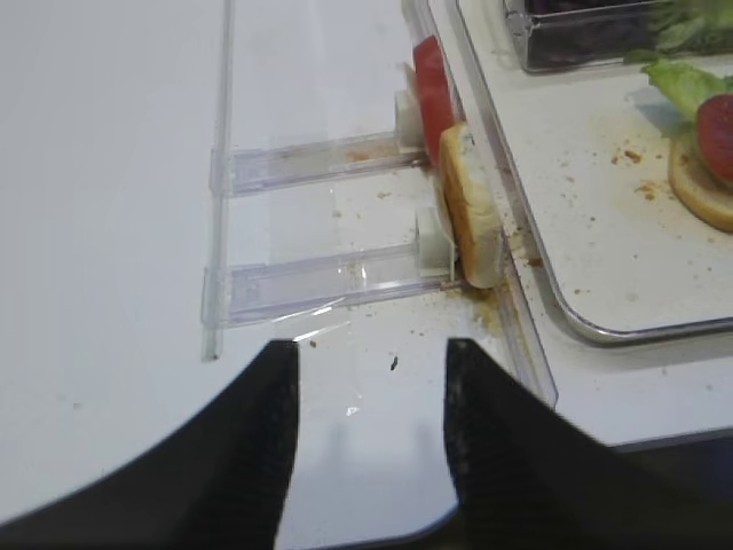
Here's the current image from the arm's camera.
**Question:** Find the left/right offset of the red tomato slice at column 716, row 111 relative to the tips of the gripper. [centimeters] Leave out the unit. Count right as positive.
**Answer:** 20.4

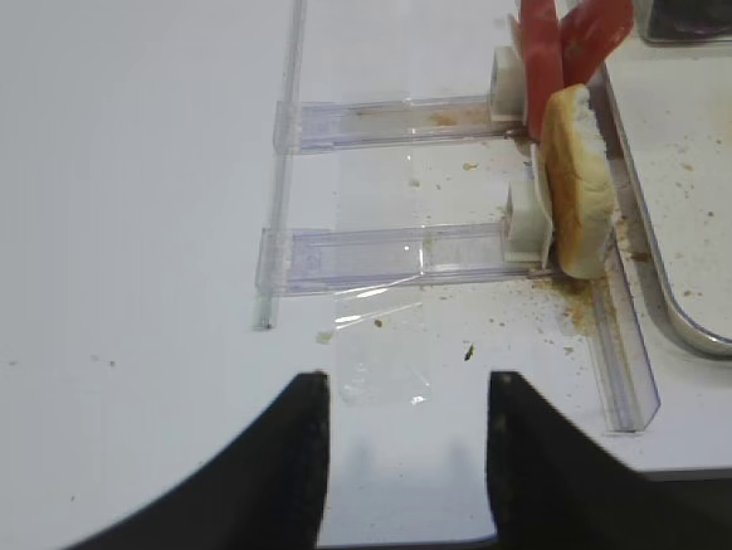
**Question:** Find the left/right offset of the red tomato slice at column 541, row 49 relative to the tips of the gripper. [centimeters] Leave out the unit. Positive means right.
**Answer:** 7.1

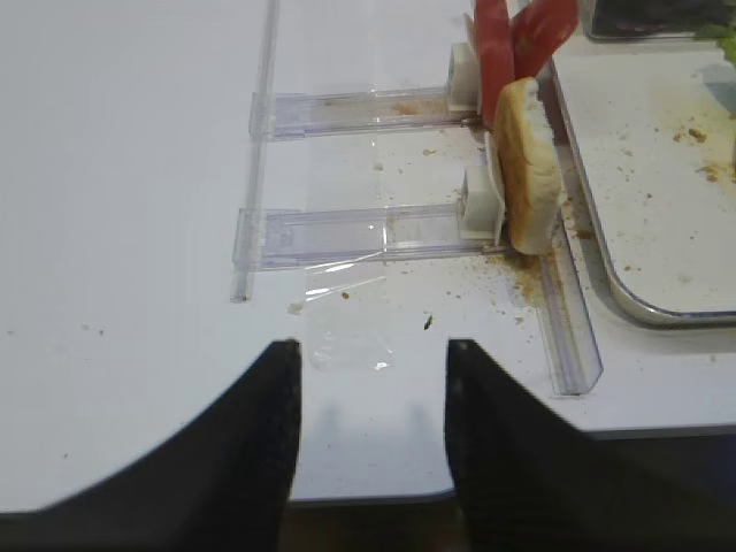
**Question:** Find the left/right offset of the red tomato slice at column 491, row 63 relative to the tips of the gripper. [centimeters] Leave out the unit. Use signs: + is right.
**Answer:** 7.0

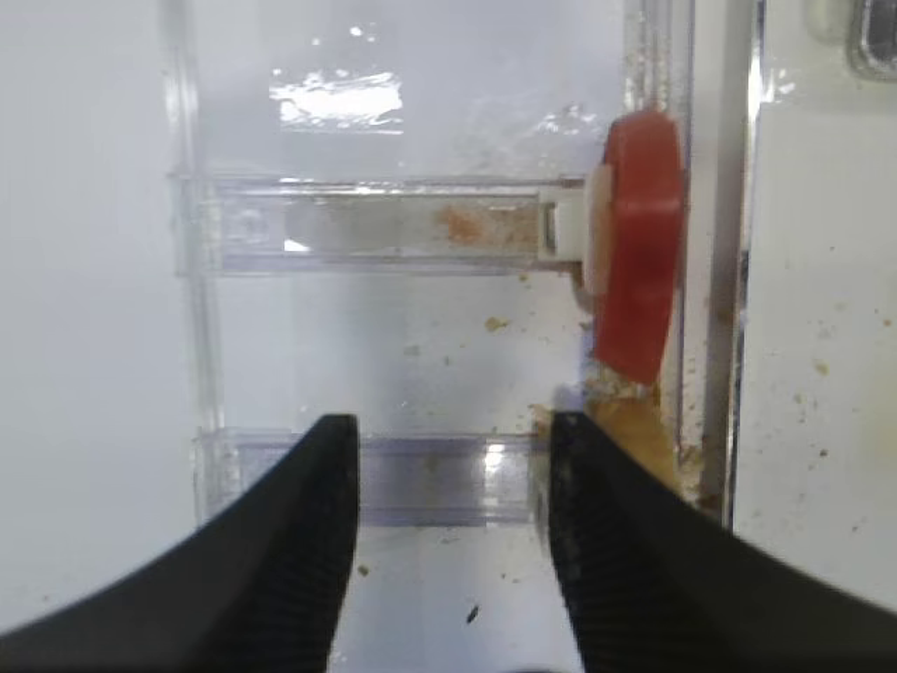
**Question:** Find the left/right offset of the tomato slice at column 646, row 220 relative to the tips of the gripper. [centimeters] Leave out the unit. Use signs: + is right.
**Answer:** 5.2

